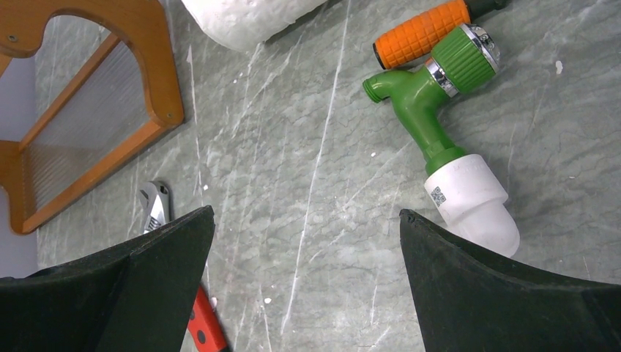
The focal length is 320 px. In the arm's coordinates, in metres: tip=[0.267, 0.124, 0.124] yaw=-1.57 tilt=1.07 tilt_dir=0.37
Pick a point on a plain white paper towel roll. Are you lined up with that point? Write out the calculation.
Plain white paper towel roll: pixel (240, 22)
Going straight down, the gripper lands at: (392, 209)
Offset right in the picture ≈ -0.096 m
Offset up in the picture ≈ 0.148 m
Picture right, in the arm's axes = (cos(yaw), sin(yaw)) = (cos(-1.57), sin(-1.57)) = (0.001, -1.000)
Picture up, in the arm's axes = (-sin(yaw), cos(yaw)) = (1.000, 0.001)
Move = offset right · picture right + offset up · picture up = -0.096 · (0.001, -1.000) + 0.148 · (1.000, 0.001) = (0.148, 0.096) m
Target = tip + move = (0.267, 0.124) + (0.148, 0.096) = (0.415, 0.220) m
Length of the move = √(0.148² + 0.096²) = 0.176 m
Lined up (within 0.02 m)? 0.176 ≥ 0.02, so no
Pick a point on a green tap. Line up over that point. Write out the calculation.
Green tap: pixel (460, 67)
Going straight down, the gripper lands at: (392, 209)
Offset right in the picture ≈ 0.058 m
Offset up in the picture ≈ 0.086 m
Picture right, in the arm's axes = (cos(yaw), sin(yaw)) = (cos(-1.57), sin(-1.57)) = (0.001, -1.000)
Picture up, in the arm's axes = (-sin(yaw), cos(yaw)) = (1.000, 0.001)
Move = offset right · picture right + offset up · picture up = 0.058 · (0.001, -1.000) + 0.086 · (1.000, 0.001) = (0.086, -0.058) m
Target = tip + move = (0.267, 0.124) + (0.086, -0.058) = (0.353, 0.066) m
Length of the move = √(0.086² + (-0.058)²) = 0.104 m
Lined up before moving (within 0.02 m)? 0.104 ≥ 0.02, so no
